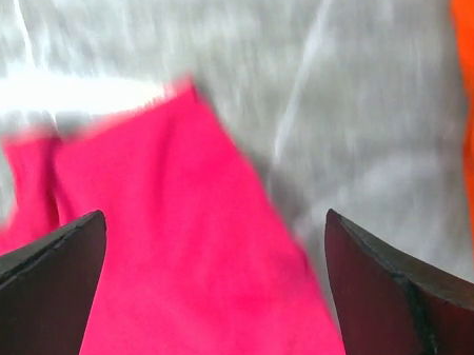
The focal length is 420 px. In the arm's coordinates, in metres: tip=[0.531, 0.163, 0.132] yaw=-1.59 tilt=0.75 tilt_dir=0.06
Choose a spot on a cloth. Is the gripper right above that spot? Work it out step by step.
Cloth: at (211, 331)
Going straight down, the gripper lands at: (233, 177)
Offset right in the image ≈ -0.015 m
Offset up in the image ≈ -0.104 m
Image right, in the arm's axes = (cos(yaw), sin(yaw)) = (cos(-1.59), sin(-1.59)) = (-0.019, -1.000)
Image up, in the arm's axes = (-sin(yaw), cos(yaw)) = (1.000, -0.019)
Move = offset right · image right + offset up · image up = -0.015 · (-0.019, -1.000) + (-0.104) · (1.000, -0.019) = (-0.104, 0.017) m
New position = tip + move = (0.531, 0.163) + (-0.104, 0.017) = (0.427, 0.180) m
Length of the move = √((-0.104)² + 0.017²) = 0.105 m
Lined up (within 0.02 m)? 0.105 ≥ 0.02, so no
